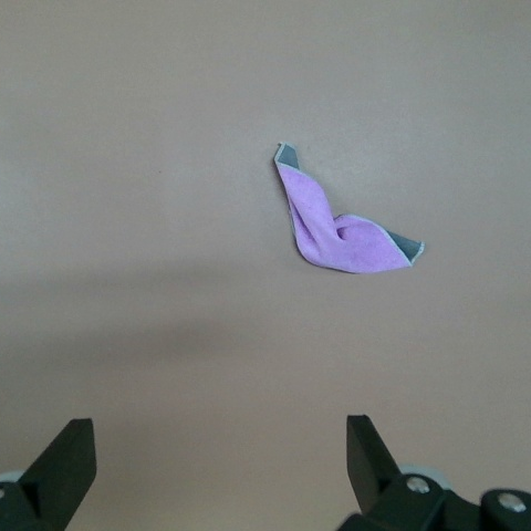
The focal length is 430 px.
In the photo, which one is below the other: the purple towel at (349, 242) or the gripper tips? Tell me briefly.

In the photo, the gripper tips are below the purple towel at (349, 242).

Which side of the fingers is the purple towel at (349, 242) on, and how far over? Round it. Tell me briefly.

14 cm right or so.

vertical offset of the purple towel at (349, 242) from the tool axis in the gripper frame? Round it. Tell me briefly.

5 cm up.

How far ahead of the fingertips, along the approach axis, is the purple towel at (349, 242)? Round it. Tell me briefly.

About 40 cm.

